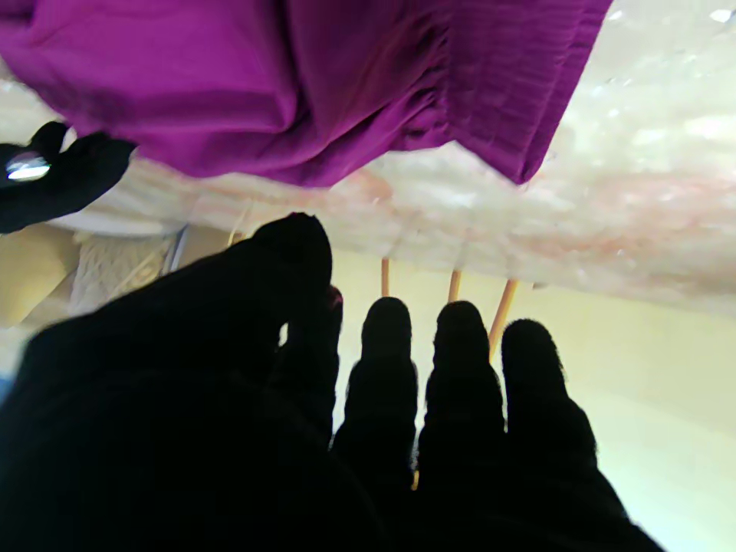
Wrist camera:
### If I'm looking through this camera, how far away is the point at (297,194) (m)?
0.387 meters

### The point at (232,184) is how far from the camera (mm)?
405 millimeters

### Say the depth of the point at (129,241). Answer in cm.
71.1 centimeters

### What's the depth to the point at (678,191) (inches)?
8.8 inches

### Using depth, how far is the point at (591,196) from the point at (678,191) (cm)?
4.2 centimeters

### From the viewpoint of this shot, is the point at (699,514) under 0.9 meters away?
Yes

